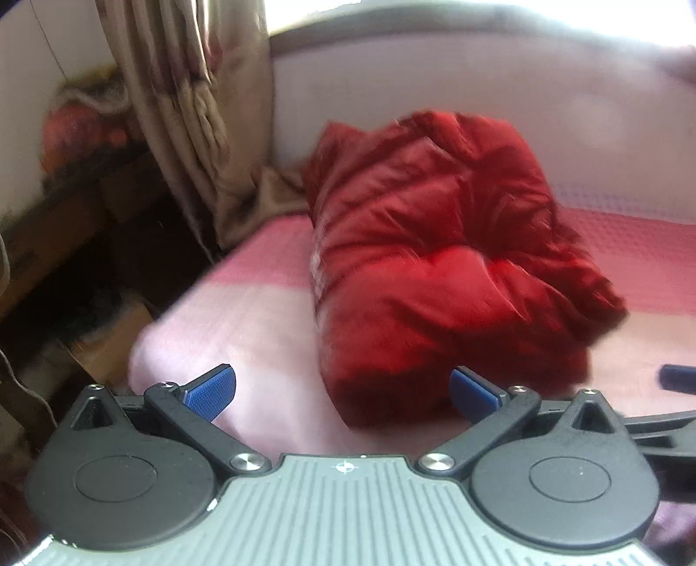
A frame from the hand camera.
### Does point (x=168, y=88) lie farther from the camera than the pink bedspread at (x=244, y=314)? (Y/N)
Y

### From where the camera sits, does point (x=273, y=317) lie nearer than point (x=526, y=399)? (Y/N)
N

